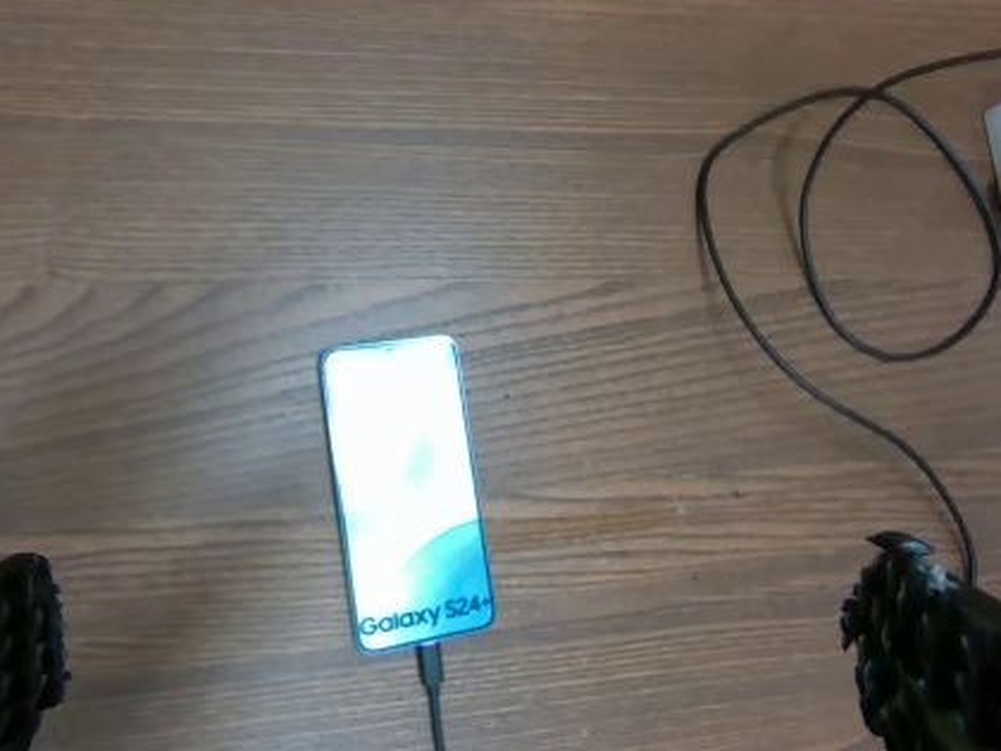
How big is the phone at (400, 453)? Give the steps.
Physical size ≈ 15.8 cm
Edges: (384, 341), (427, 640)
Size in pixels = √((427 - 384)² + (640 - 341)²) = 302 px
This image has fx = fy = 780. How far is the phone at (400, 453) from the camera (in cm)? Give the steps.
Distance = focal length · physical size / size in pixels = 780 · 15.8 / 302 = 40.8 cm
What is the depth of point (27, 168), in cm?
39.6
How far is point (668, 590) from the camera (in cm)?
44.8
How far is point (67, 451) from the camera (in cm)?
37.9
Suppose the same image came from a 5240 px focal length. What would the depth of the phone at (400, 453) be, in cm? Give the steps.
Distance = focal length · physical size / size in pixels = 5240 · 15.8 / 302 = 274.1 cm
